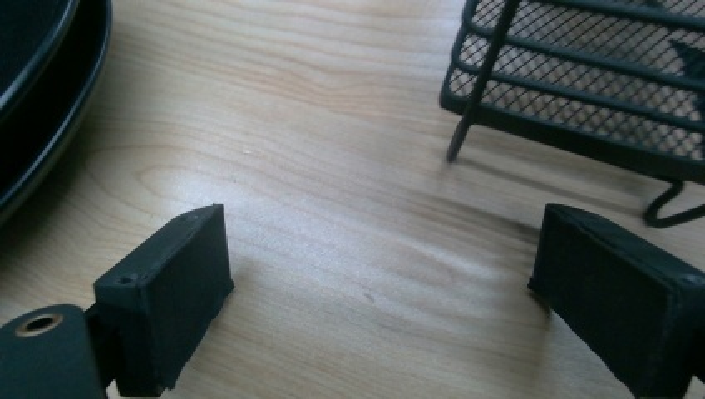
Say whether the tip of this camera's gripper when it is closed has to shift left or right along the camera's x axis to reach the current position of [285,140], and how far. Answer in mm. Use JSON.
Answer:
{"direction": "left", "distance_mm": 32}

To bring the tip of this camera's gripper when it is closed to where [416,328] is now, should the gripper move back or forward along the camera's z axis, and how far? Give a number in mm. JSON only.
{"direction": "back", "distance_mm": 18}

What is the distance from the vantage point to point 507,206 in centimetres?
11.1

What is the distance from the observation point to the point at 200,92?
13.6 centimetres

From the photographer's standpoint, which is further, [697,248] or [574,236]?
[697,248]

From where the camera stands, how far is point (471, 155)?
121 millimetres

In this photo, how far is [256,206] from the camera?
0.367 ft

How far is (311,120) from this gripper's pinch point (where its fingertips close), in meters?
0.044

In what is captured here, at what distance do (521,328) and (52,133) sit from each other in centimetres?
13.1

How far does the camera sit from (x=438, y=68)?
0.462 ft

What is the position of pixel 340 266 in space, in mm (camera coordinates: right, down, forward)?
(-3, 19, 103)

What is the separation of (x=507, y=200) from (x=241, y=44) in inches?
4.70

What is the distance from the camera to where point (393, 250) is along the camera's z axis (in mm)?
105

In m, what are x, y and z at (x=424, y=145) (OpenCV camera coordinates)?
(0.025, -0.018, 0.123)

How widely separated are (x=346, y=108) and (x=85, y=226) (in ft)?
0.301

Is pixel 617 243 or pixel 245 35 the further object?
pixel 245 35

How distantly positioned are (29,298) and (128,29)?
0.375 ft

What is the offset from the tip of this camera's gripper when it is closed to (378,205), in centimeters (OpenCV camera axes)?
(0.0, -0.5, 0.0)

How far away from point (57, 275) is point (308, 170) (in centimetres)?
7.8

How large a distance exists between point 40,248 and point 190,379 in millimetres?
62

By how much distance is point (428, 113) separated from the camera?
13.0 centimetres

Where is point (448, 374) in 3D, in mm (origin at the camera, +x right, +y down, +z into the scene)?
(24, 43, 89)

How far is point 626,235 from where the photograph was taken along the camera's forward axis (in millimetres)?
70

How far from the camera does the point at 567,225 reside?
0.076 metres

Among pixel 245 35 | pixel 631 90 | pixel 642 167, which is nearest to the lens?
pixel 642 167

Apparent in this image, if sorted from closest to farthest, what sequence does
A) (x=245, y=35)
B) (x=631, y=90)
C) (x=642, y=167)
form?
(x=642, y=167) < (x=631, y=90) < (x=245, y=35)

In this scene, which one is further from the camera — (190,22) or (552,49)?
(190,22)
